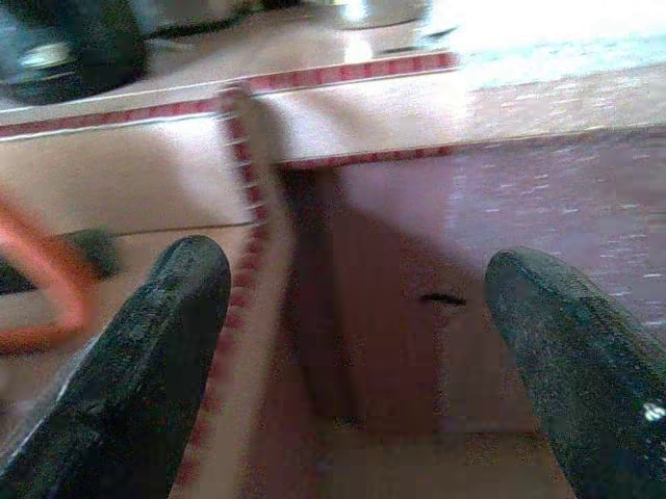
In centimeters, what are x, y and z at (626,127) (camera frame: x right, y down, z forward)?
(23.3, -9.8, 33.6)

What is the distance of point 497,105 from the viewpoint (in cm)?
32.9

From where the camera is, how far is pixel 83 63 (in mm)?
381

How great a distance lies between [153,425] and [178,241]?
0.04 meters

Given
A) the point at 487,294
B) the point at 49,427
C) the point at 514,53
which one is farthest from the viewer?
the point at 514,53

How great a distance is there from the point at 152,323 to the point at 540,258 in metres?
0.08

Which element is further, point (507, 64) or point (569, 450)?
point (507, 64)

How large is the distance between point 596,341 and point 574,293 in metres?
0.01

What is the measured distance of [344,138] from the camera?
1.232 feet

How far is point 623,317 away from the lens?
69mm

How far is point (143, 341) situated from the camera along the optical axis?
6.4 cm

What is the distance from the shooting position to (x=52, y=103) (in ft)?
1.28

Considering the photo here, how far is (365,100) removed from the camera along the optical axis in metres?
0.35

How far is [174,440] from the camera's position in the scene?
0.236 ft

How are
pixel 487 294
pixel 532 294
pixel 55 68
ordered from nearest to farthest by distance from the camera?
1. pixel 532 294
2. pixel 487 294
3. pixel 55 68

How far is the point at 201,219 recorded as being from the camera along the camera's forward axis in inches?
15.13

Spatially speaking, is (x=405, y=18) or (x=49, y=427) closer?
(x=49, y=427)

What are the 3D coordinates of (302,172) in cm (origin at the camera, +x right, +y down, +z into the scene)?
(-3.4, -7.9, 43.3)

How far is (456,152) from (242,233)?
203 millimetres

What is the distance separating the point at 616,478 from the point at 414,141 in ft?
1.10

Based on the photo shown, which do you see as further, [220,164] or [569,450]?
[220,164]

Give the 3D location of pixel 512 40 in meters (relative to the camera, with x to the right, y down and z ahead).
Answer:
(0.133, -0.157, 0.316)

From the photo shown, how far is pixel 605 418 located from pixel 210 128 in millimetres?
325
